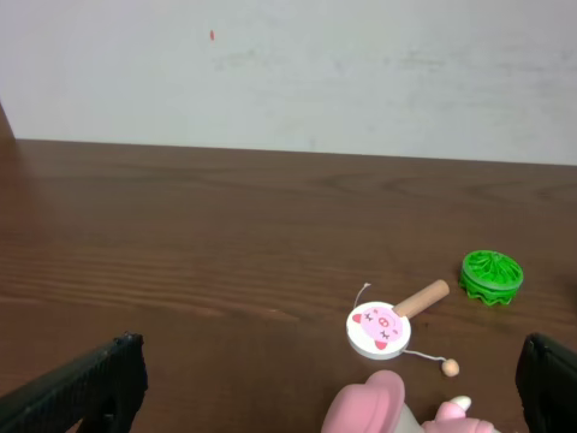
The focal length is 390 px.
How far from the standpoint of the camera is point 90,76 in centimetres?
60.8

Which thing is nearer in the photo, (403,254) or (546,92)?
(403,254)

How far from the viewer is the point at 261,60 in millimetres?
553

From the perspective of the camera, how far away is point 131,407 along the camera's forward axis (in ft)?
0.317

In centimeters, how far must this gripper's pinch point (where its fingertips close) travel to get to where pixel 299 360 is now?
20.7

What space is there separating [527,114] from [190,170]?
48.8 cm

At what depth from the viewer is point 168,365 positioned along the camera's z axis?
0.291 m

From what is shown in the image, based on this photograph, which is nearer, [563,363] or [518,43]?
[563,363]

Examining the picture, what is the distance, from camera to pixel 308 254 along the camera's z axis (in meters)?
0.396

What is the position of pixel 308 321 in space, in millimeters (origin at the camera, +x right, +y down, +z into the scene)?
(17, 86, 320)

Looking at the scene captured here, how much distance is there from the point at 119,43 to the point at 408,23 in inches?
15.78

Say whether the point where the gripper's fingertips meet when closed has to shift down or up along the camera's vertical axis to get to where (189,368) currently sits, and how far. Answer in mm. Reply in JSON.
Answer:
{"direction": "down", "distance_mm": 75}

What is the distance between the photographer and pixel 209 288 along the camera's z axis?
0.359 metres

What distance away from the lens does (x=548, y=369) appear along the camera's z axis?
0.238 feet

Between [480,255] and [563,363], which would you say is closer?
[563,363]

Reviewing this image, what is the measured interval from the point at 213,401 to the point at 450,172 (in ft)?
1.453

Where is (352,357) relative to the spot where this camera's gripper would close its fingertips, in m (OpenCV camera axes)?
(0.040, 0.072, 0.193)

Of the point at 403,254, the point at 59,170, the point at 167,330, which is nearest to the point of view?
the point at 167,330

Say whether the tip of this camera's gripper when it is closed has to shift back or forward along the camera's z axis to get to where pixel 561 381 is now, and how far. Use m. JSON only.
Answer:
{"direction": "back", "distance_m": 0.027}

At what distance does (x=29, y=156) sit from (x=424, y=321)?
611 mm

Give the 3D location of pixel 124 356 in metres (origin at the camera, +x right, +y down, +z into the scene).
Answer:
(-0.037, 0.032, 0.094)

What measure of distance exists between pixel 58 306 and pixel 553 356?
0.370 m

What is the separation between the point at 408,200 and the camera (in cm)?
48.3

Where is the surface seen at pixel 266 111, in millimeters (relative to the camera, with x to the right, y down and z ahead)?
(-31, -157, 591)

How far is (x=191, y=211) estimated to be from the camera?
1.556 ft

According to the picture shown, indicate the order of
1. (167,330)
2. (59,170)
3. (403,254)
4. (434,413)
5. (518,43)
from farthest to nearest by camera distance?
1. (59,170)
2. (518,43)
3. (403,254)
4. (167,330)
5. (434,413)

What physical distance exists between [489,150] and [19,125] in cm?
75.0
